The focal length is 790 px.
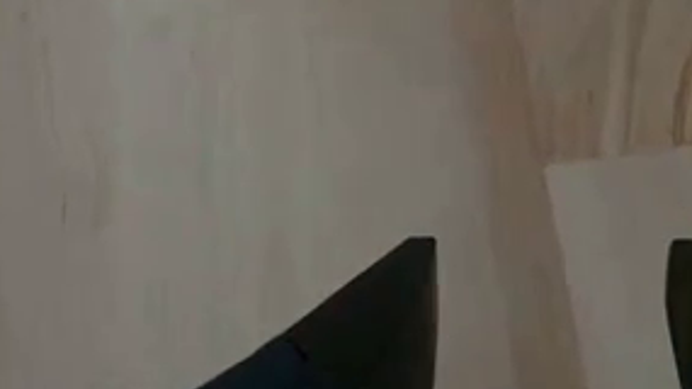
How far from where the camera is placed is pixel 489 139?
0.178 m

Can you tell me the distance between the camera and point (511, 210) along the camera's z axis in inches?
6.82

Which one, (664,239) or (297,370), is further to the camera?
(664,239)

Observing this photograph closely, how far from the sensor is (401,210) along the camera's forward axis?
0.175m

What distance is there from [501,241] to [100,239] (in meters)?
0.085

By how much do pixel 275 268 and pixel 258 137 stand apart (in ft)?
0.098

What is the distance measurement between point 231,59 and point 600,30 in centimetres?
8.8

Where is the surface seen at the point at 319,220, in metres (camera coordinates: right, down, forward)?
(-0.005, 0.005, 0.175)

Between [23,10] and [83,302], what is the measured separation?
0.070 m

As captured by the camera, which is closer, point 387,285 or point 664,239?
point 387,285

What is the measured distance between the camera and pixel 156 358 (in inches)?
6.70

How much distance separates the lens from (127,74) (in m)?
0.187

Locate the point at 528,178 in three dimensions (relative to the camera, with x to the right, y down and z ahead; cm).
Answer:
(4.2, -0.4, 17.5)

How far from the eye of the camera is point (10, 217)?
0.591ft

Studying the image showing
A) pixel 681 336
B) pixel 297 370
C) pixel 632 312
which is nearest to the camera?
pixel 297 370

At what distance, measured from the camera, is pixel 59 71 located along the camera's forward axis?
189 millimetres

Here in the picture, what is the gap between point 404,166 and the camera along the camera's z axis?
177 mm

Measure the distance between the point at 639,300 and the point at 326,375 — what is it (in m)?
0.117

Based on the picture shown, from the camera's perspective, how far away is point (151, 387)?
0.169m

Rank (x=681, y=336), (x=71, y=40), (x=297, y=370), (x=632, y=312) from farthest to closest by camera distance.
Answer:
(x=71, y=40), (x=632, y=312), (x=681, y=336), (x=297, y=370)

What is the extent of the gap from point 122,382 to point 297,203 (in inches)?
1.94

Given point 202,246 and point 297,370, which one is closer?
point 297,370

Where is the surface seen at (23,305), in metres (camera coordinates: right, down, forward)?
(-0.064, 0.022, 0.175)
